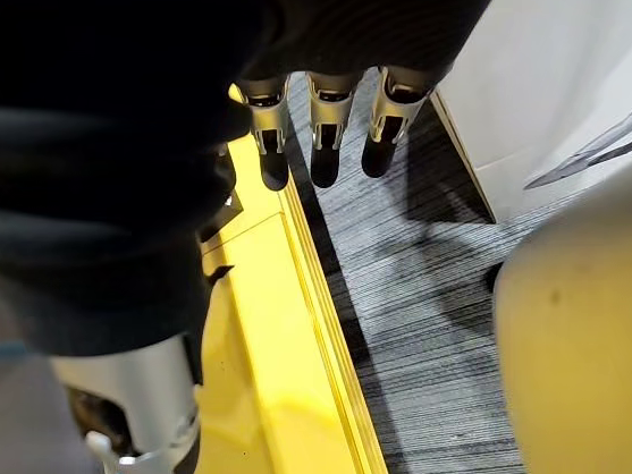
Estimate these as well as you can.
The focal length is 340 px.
Estimate the depth separation of point (228, 332) relative to point (95, 326).
46.6 cm
In the actual world, point (91, 123) is how far from point (194, 247)?
3.0 cm
Which of these two is further from the camera: point (91, 123), point (69, 375)?
point (69, 375)
